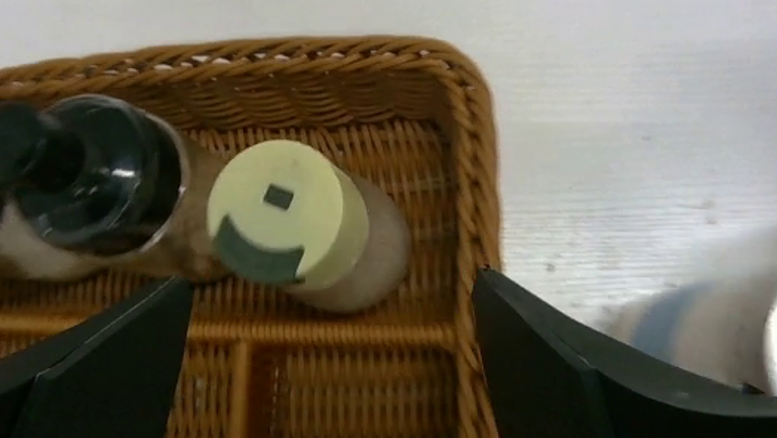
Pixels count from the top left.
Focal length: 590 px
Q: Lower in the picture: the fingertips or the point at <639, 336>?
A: the point at <639, 336>
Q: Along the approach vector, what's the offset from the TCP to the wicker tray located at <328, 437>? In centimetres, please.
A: about 1.5 centimetres
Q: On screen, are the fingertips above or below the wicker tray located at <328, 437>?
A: above
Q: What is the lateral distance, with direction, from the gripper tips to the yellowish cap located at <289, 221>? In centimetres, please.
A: 1.4 centimetres left
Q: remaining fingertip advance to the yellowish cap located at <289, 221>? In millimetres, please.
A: about 36 millimetres
